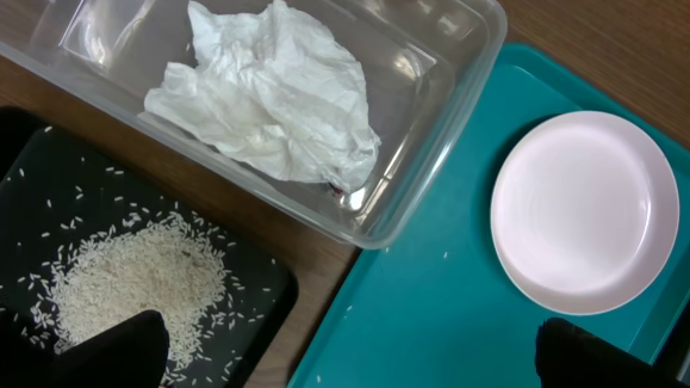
The surface at (681,247) lies at a distance from the surface at (205,349) of about 47.1 centimeters.
The distance between the lens and the surface at (597,79) is 37.0 centimeters.
The surface at (154,276) lies at roughly 33.5 centimeters from the camera.
Along the camera's viewing axis, the surface at (243,207) is 34.5 centimeters out.
The surface at (205,349) has a depth from the camera of 34.3 centimeters.
